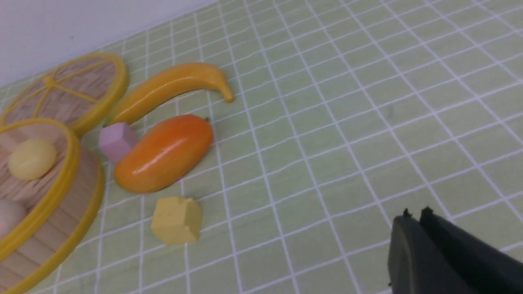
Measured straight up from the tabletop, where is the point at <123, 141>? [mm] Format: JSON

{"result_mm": 29}

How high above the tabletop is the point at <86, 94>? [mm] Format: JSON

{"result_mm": 21}

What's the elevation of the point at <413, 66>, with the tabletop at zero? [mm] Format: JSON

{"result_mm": 0}

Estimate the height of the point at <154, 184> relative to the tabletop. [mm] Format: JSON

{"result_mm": 20}

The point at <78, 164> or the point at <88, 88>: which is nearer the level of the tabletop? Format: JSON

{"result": "point at <88, 88>"}

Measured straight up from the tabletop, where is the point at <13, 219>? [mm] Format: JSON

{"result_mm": 52}

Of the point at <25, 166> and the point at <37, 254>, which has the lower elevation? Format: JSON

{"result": "point at <37, 254>"}

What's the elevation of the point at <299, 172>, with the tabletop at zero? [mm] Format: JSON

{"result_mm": 0}

